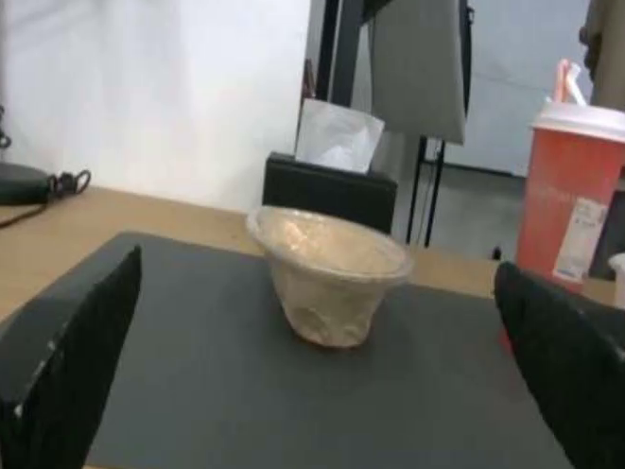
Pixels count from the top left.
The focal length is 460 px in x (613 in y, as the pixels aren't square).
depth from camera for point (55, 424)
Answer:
Its depth is about 8.2 cm.
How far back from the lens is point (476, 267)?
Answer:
Depth: 77.4 cm.
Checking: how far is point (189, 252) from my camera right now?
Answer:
56.5 cm.
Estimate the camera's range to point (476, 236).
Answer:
Maybe 289.0 cm.
